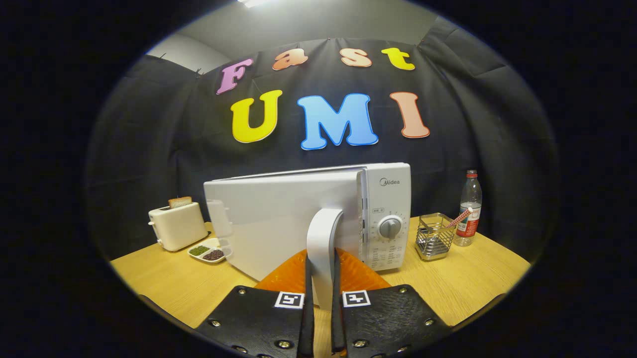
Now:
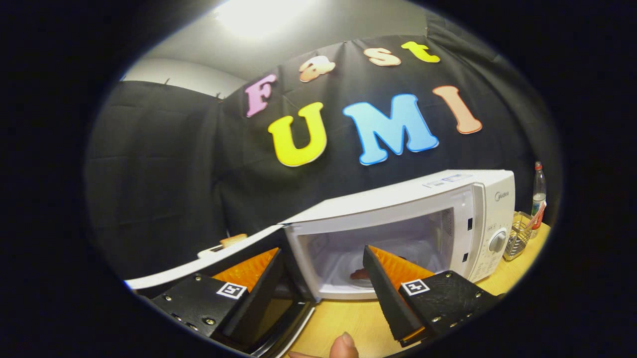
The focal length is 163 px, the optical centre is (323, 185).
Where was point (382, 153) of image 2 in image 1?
[322, 141]
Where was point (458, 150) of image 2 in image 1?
[396, 151]
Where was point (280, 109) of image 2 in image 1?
[246, 91]
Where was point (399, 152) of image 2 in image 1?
[337, 143]
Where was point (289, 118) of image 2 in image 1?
[251, 100]
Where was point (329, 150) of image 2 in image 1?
[278, 133]
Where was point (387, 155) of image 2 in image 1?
[326, 144]
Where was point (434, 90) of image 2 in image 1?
[391, 94]
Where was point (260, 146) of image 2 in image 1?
[220, 122]
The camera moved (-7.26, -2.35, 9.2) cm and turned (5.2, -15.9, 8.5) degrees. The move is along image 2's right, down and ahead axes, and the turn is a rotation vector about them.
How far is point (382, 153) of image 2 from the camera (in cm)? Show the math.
Match in image 1: (322, 141)
Lens distortion: too large to triangulate
Depth by eye ≈ 57.8 cm
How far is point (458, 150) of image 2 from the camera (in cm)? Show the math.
Match in image 1: (396, 151)
Lens distortion: too large to triangulate
Depth by eye ≈ 46.1 cm
